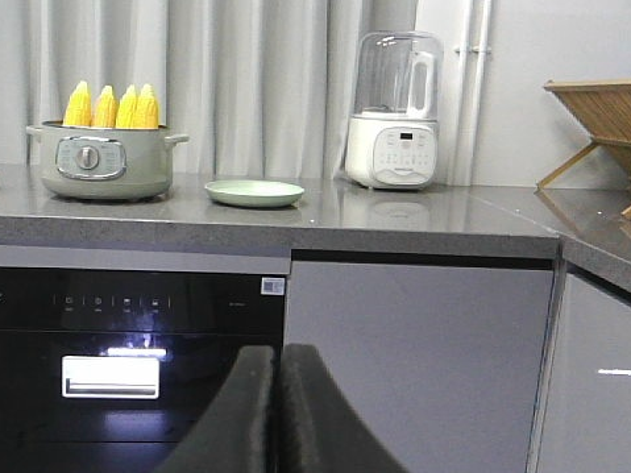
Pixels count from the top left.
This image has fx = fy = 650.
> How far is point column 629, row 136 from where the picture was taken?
It's about 1.500 m away.
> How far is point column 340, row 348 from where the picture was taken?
It's about 1.143 m away.
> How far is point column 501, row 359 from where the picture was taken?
It's about 1.179 m away.
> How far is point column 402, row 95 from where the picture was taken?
It's about 1.557 m away.
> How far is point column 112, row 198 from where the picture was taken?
It's about 1.155 m away.
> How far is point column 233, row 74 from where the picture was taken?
It's about 1.643 m away.
